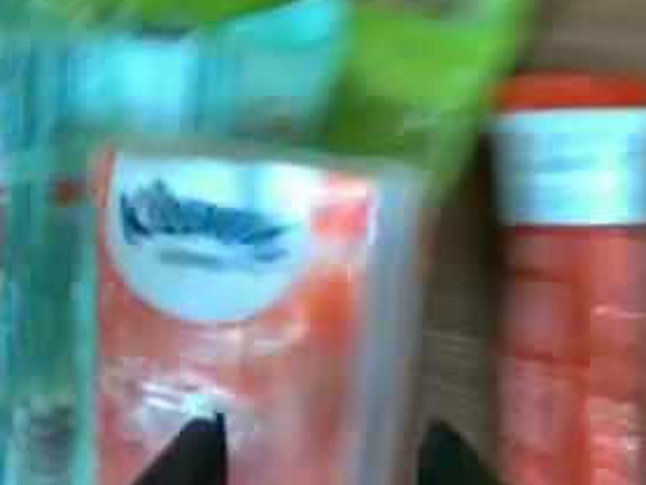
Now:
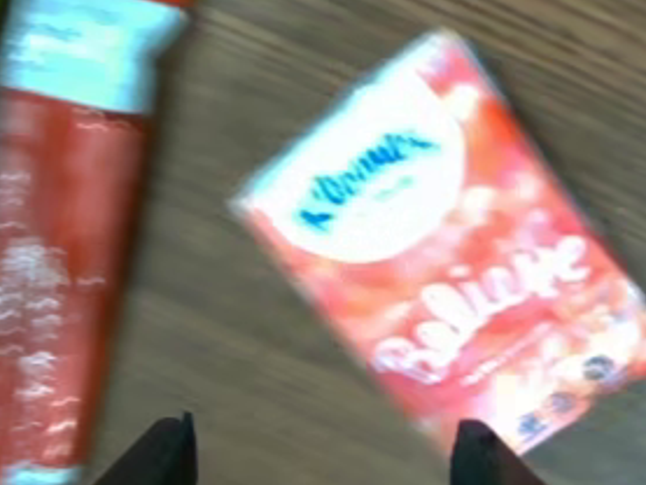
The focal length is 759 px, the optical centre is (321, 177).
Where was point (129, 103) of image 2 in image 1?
[632, 212]
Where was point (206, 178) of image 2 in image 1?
out of view
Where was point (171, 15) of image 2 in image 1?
out of view
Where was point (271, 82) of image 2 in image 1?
out of view
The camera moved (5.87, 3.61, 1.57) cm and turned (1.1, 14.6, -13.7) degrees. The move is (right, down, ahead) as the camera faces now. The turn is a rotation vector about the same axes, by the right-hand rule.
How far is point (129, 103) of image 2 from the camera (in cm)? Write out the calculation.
Match in image 1: (632, 212)
Lens distortion: small
Without the rotation = (632, 212) rotated by (-1.1, -14.6, 13.7) degrees = (408, 270)
Parallax in x = 408 - 129 = 279 px
Pixels from centre = 408 - 321 = 87 px
Depth = (focal length × move right - pixels from centre × move ahead) / parallax = (759 × 5.87 - 87 × 1.57) / 279 = (4455.33 - 136.59) / 279 = 4318.74 / 279 = 15.5 cm
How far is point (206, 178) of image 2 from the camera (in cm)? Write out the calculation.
Match in image 1: out of view, so can't triangulate
Depth by eye ≈ 16.8 cm
